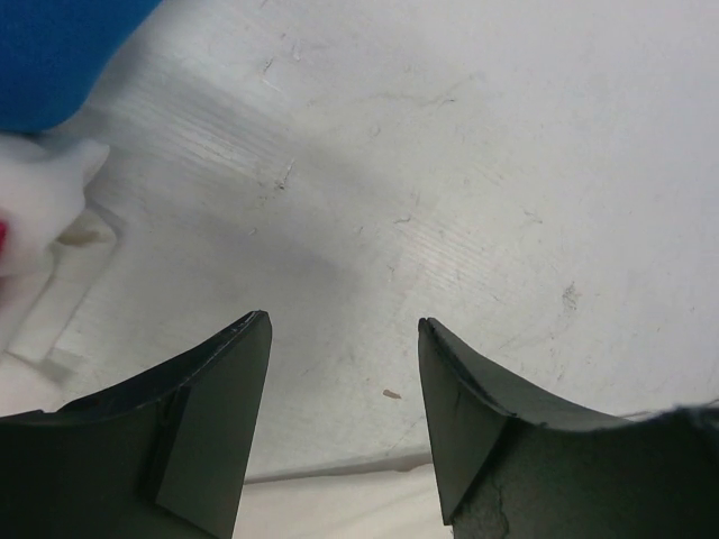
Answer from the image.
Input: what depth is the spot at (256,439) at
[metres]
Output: approximately 0.207 m
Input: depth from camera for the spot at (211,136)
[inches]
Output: approximately 6.4 in
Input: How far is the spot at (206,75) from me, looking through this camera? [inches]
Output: approximately 6.2 in
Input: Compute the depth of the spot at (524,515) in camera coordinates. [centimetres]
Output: approximately 6.2 cm
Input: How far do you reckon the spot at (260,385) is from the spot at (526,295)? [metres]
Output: approximately 0.175 m
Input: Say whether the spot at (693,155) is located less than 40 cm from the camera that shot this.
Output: yes
